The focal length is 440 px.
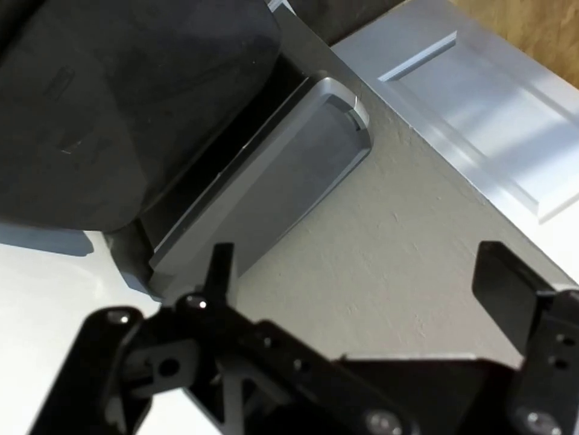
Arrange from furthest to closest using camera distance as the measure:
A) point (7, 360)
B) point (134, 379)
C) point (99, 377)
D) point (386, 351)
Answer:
point (386, 351), point (7, 360), point (134, 379), point (99, 377)

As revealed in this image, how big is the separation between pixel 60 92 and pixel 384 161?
23.96 inches

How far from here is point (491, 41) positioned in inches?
50.67

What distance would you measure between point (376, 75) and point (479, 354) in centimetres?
81.5

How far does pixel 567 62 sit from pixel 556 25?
36.1 cm

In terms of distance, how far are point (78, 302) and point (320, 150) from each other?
43.2cm

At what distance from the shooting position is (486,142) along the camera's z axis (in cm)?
114.3

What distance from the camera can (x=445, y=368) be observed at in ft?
0.31

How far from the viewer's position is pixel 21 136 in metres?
0.44

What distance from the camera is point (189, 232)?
0.68 metres

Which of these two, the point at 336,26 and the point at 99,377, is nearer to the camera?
the point at 99,377

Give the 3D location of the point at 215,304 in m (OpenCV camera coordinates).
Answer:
(-0.019, 0.023, 0.115)

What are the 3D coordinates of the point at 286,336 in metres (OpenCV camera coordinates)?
(-0.001, 0.025, 0.094)

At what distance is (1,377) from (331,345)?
540 millimetres

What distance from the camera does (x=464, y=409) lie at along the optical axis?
83mm

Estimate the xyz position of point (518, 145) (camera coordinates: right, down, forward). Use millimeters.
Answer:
(574, -181, 1130)

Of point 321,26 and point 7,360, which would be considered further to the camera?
point 321,26

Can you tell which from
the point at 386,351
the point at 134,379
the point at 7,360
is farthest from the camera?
the point at 386,351

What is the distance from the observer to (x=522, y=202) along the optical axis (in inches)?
41.43

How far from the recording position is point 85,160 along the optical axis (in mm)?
506

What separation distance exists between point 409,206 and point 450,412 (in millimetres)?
781

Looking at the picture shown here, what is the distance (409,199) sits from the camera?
0.84 metres

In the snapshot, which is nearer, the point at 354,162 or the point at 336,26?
the point at 354,162
